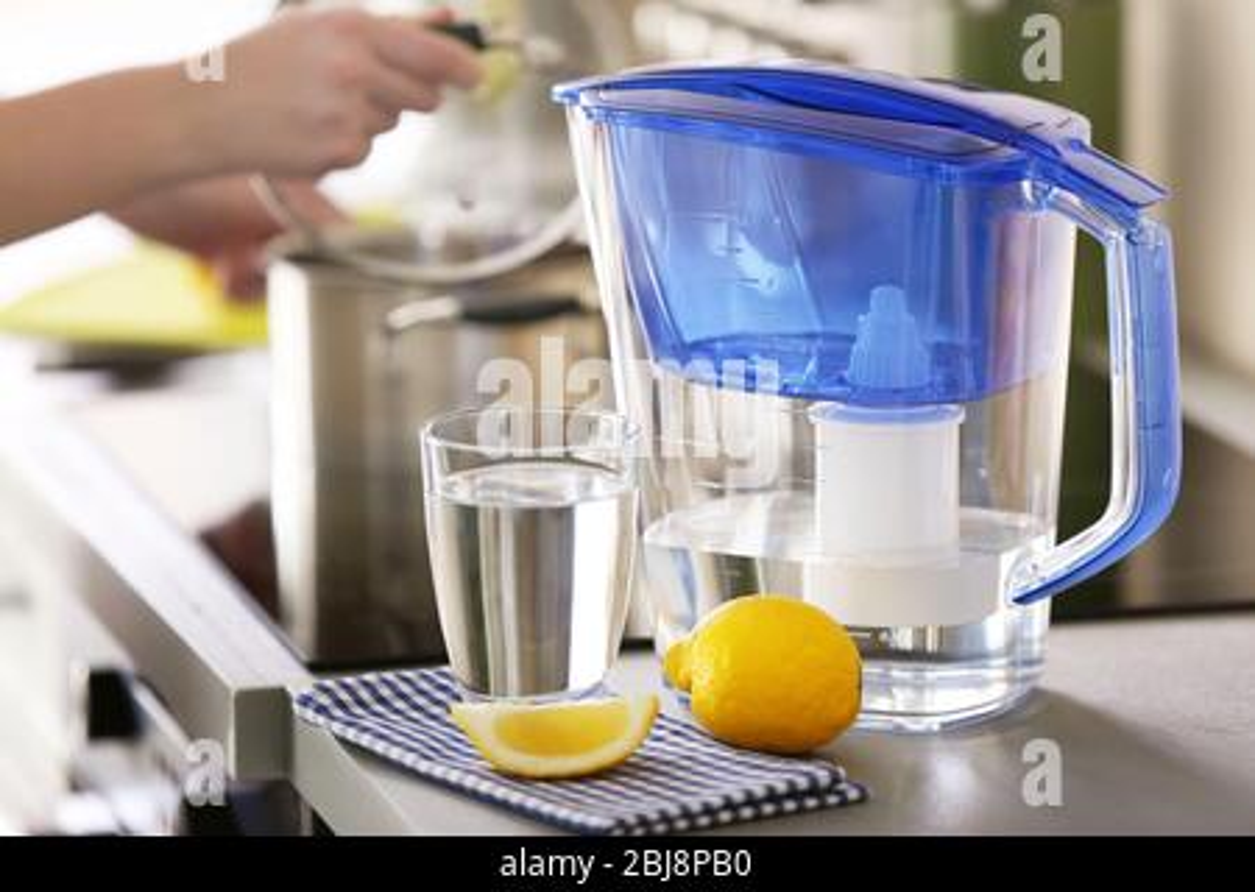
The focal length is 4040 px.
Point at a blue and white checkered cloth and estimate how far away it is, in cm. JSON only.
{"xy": [581, 804], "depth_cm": 150.9}
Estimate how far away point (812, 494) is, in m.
1.624
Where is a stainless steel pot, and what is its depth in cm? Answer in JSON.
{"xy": [377, 416], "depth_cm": 219.7}
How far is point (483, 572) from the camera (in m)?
1.582
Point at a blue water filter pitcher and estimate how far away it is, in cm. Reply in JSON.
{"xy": [874, 355], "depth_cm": 160.1}
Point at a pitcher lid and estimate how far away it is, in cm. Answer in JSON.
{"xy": [871, 124], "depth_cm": 159.4}
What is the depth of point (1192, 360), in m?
2.382
